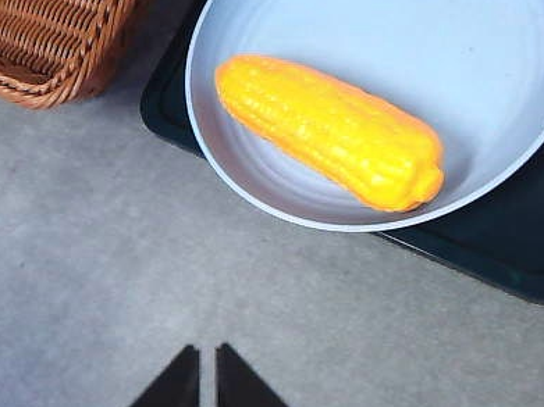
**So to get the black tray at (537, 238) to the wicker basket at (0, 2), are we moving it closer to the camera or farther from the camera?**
farther

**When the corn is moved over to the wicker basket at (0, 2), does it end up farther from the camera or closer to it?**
farther

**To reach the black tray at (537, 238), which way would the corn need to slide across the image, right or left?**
right

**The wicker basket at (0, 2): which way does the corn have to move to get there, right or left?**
left

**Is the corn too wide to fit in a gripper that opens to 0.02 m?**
yep

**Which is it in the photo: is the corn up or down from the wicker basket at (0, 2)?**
down

